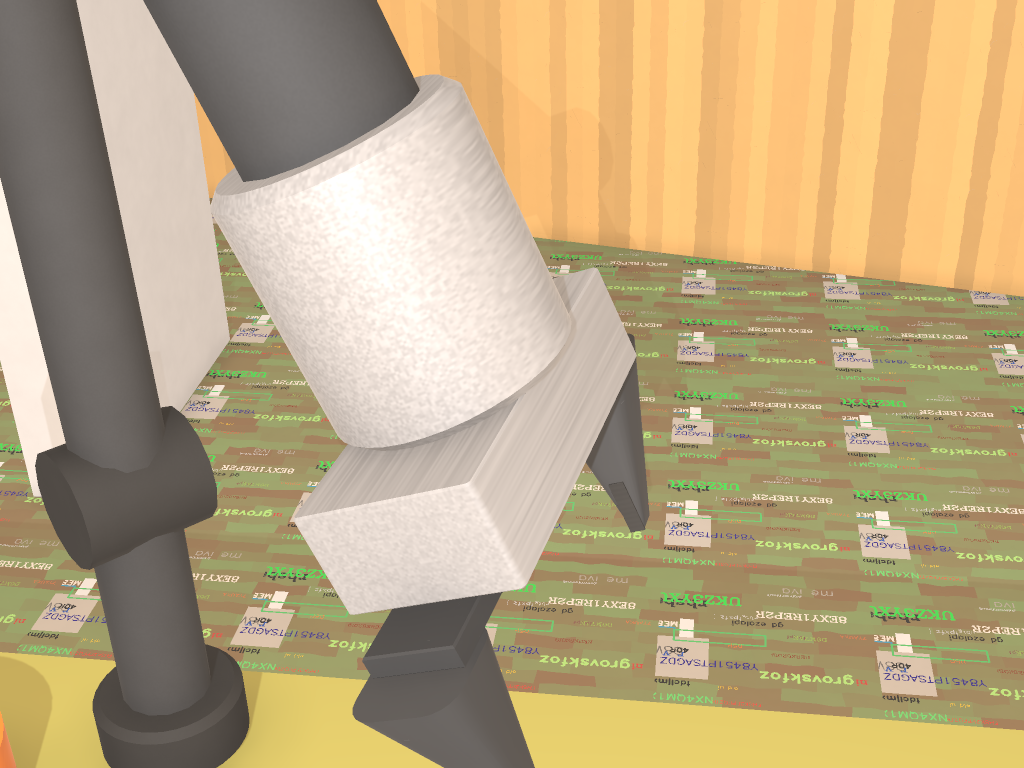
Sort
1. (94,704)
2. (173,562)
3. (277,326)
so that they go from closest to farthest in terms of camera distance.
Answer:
1. (277,326)
2. (173,562)
3. (94,704)

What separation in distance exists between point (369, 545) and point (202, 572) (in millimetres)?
1802

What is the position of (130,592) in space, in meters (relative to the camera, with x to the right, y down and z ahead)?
(-0.179, 0.098, 0.627)

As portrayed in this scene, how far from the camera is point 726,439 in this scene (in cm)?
230.8

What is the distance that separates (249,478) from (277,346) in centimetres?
47.4

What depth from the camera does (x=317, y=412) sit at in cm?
242.6

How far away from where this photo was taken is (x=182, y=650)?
65.4cm

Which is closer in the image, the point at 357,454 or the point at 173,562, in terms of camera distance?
the point at 357,454

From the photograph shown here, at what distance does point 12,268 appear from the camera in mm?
1996

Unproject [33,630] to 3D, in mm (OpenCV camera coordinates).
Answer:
(-683, 352, 1913)

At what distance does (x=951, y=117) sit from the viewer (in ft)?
8.656

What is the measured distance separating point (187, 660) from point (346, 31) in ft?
1.498

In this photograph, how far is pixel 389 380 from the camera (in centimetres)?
28.8

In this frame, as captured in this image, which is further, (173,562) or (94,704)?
(94,704)

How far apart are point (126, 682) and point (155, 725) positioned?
0.026 m

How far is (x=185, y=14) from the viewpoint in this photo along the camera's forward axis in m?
0.266

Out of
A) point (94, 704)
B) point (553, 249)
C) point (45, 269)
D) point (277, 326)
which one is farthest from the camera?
point (553, 249)

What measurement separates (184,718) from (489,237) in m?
0.453

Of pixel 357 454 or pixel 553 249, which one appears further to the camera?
pixel 553 249

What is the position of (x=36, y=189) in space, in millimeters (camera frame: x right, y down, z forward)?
(-190, -78, 536)

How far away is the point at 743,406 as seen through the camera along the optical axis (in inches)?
94.63

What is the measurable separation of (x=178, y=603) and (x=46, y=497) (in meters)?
0.080

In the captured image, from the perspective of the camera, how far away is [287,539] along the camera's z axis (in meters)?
2.088
